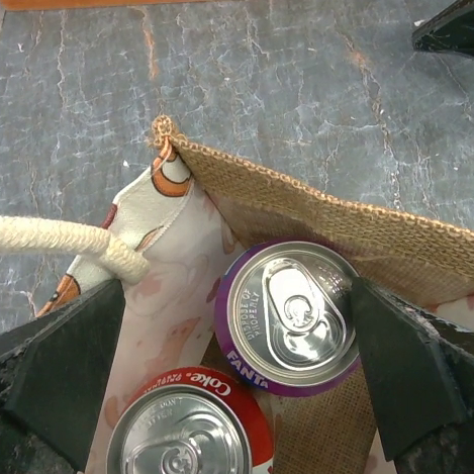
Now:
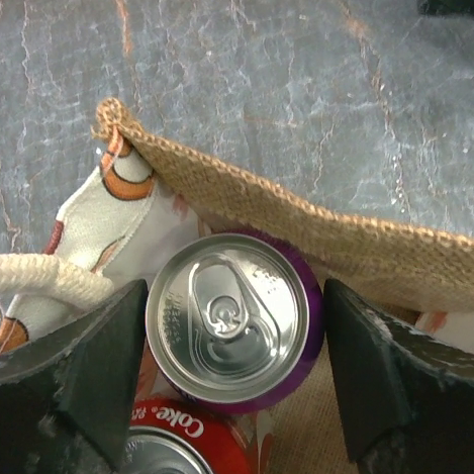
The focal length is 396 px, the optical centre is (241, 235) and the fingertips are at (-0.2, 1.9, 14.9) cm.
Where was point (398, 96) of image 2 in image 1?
[396, 120]
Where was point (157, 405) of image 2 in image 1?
[190, 372]
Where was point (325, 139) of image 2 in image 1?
[331, 157]
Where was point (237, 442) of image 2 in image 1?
[261, 412]
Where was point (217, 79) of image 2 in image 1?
[234, 102]
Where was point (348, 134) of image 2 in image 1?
[351, 152]
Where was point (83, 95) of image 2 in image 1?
[112, 114]
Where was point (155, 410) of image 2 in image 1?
[189, 375]
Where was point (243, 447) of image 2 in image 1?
[265, 418]
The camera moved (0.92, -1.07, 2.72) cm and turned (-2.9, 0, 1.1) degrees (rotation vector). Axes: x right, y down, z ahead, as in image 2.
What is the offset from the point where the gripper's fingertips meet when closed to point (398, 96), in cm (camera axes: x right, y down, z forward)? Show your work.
Same point in image 1: (396, 120)
Lens distortion: small
Without the rotation = (396, 120) rotated by (2.9, 0, -1.1) degrees = (396, 95)
Disparity in x = 396 - 398 = -2 px, too small to triangulate
Depth by eye ~ 25.7 cm
Right of the camera = (x - centre x) * depth / focal length = (398 - 241) * 25.7 / 396 = 10.2 cm
Down from the camera = (y - centre y) * depth / focal length = (96 - 235) * 25.7 / 396 = -9.0 cm
Offset = (right, down, depth) - fingertips = (10.2, -9.0, 25.7) - (-0.2, 1.9, 14.9) = (10.4, -10.9, 10.8) cm
Would closing now pinch that exact spot? no
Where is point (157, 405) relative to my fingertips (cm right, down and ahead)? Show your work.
Same point in image 1: (190, 372)
Lens distortion: small
Without the rotation = (190, 372) rotated by (2.9, 0, -1.1) degrees = (193, 351)
Disparity in y = 351 - 405 = -54 px
Pixels from centre = 351 - 235 = 116 px
Depth = (focal length * move down - pixels from centre * move ahead) / disparity = (396 * (-1.07) - 116 * 2.72) / (-54) = (-423.72 - 315.52) / (-54) = -739.24 / (-54) = 13.7 cm
Right of the camera = (x - centre x) * depth / focal length = (157 - 241) * 13.7 / 396 = -2.9 cm
Down from the camera = (y - centre y) * depth / focal length = (405 - 235) * 13.7 / 396 = 5.9 cm
Offset = (right, down, depth) - fingertips = (-2.9, 5.9, 13.7) - (-0.2, 1.9, 14.9) = (-2.7, 4.0, -1.2) cm
Would closing now pinch that exact spot? maybe
